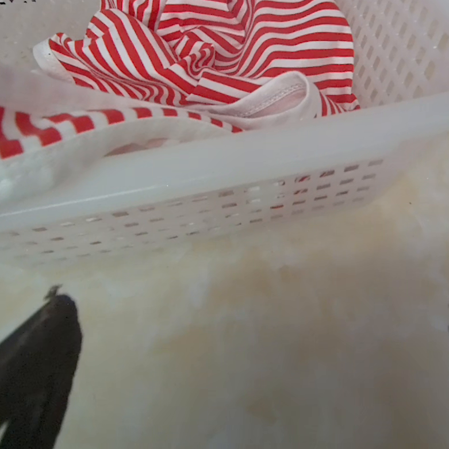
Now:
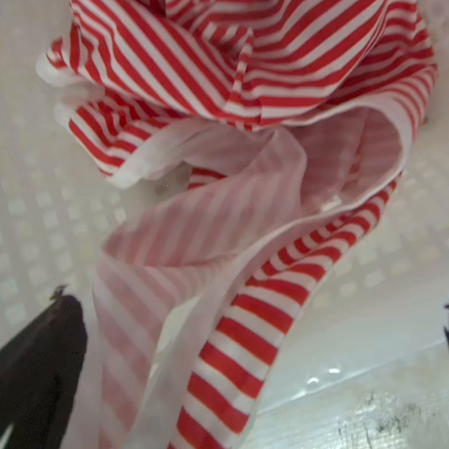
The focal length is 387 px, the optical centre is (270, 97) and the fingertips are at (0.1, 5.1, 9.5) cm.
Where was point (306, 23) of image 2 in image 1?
[256, 36]
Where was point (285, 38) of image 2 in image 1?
[238, 46]
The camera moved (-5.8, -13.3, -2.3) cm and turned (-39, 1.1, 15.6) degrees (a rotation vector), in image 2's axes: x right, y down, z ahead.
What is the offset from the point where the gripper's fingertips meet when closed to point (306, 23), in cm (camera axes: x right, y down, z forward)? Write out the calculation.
Same point in image 1: (256, 36)
Lens distortion: small
With the camera's turn undone = (256, 36) rotated by (39, -1.1, -15.6) degrees = (168, -315)
Parallax in y = -315 - 23 = -338 px
Pixels from centre = -315 - 97 = -412 px
Depth = (focal length · move down - pixels from centre · move ahead) / parallax = (387 · (-13.3) - (-412) · (-2.3)) / (-338) = (-5147.1 - 947.6) / (-338) = -6094.7 / (-338) = 18.0 cm
Right of the camera ≈ 1.7 cm
Down from the camera ≈ -3.2 cm
Offset = (right, down, depth) - fingertips = (1.7, -3.2, 18.0) - (0.1, 5.1, 9.5) = (1.6, -8.3, 8.5) cm
Between the fingers? no
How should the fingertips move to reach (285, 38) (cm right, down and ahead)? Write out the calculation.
Same point in image 1: (238, 46)
Lens distortion: small
With the camera's turn undone = (238, 46) rotated by (39, -1.1, -15.6) degrees = (150, -286)
Parallax in y = -286 - 38 = -324 px
Pixels from centre = -286 - 97 = -383 px
Depth = (focal length · move down - pixels from centre · move ahead) / parallax = (387 · (-13.3) - (-383) · (-2.3)) / (-324) = (-5147.1 - 880.9) / (-324) = -6028 / (-324) = 18.6 cm
Right of the camera ≈ 0.7 cm
Down from the camera ≈ -2.6 cm
Offset = (right, down, depth) - fingertips = (0.7, -2.6, 18.6) - (0.1, 5.1, 9.5) = (0.6, -7.7, 9.1) cm
Between the fingers? no
